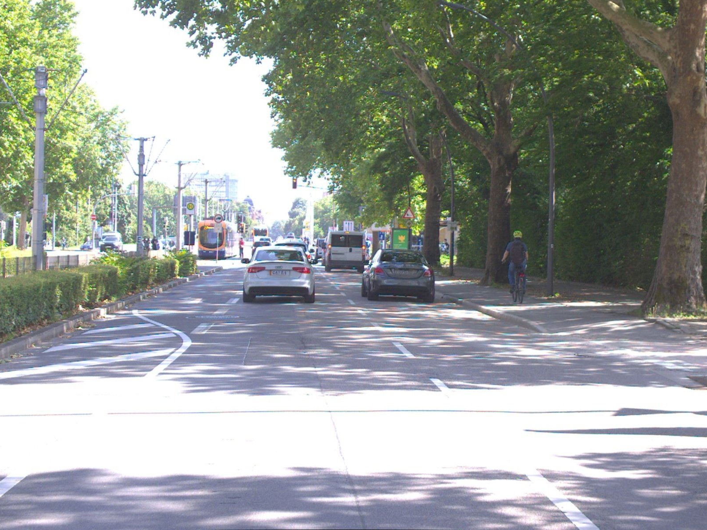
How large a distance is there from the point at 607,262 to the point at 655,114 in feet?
26.2

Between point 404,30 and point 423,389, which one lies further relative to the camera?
point 404,30

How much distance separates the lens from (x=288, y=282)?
36.6 meters

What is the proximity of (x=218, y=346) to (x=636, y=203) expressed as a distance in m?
28.0

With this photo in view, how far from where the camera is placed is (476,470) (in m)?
10.4

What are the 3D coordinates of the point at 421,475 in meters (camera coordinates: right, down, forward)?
(0.45, 1.39, 10.10)

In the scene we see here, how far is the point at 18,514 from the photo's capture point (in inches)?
330

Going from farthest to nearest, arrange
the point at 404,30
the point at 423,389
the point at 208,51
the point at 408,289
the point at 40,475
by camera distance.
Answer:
1. the point at 404,30
2. the point at 408,289
3. the point at 208,51
4. the point at 423,389
5. the point at 40,475

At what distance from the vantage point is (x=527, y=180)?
213 ft

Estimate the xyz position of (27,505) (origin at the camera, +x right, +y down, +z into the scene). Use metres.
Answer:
(-1.89, 1.39, 8.77)

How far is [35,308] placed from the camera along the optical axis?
23268 mm

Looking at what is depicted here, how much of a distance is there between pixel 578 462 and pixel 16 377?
8390 millimetres

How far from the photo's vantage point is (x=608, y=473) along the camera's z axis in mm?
10452

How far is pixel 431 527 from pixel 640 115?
4231 centimetres

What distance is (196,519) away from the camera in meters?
8.29

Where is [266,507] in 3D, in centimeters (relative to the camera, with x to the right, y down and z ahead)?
(-50, 139, 872)

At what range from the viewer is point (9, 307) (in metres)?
21.1

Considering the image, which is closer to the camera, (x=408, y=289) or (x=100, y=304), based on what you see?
(x=100, y=304)

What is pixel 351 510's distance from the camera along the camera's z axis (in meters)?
8.68

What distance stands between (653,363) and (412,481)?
11.4 m

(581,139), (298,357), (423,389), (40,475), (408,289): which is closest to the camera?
(40,475)

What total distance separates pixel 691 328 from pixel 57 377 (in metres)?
13.3

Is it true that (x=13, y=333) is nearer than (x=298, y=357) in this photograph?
No
